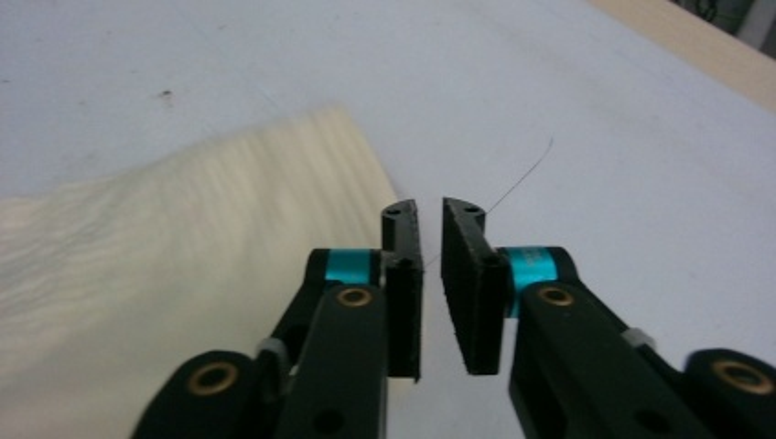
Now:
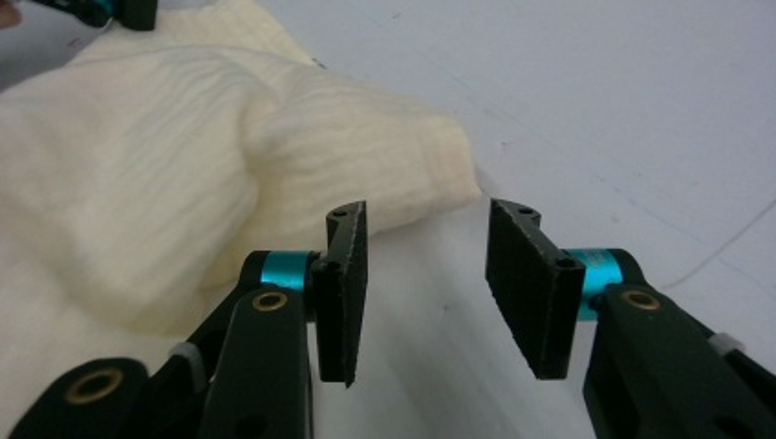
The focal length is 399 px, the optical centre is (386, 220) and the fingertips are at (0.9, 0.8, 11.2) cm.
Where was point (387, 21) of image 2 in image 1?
[213, 32]
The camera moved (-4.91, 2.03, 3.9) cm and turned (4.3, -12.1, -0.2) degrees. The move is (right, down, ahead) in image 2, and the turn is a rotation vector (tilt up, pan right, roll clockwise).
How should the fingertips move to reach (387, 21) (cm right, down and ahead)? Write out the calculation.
In image 1: (213, 32)
Lens distortion: small
With the camera's turn undone = (213, 32) rotated by (-4.3, 12.1, 0.2) degrees = (310, 77)
Shift in x = 310 - 387 = -77 px
Pixels from centre = 310 - 386 = -76 px
Depth = (focal length * move right - pixels from centre * move ahead) / shift = (399 * (-4.91) - (-76) * 3.9) / (-77) = (-1959.09 - (-296.4)) / (-77) = -1662.69 / (-77) = 21.6 cm
Right of the camera = (x - centre x) * depth / focal length = (387 - 386) * 21.6 / 399 = 0.1 cm
Down from the camera = (y - centre y) * depth / focal length = (21 - 220) * 21.6 / 399 = -10.8 cm
Offset = (right, down, depth) - fingertips = (0.1, -10.8, 21.6) - (0.9, 0.8, 11.2) = (-0.8, -11.6, 10.4) cm
Between the fingers? no
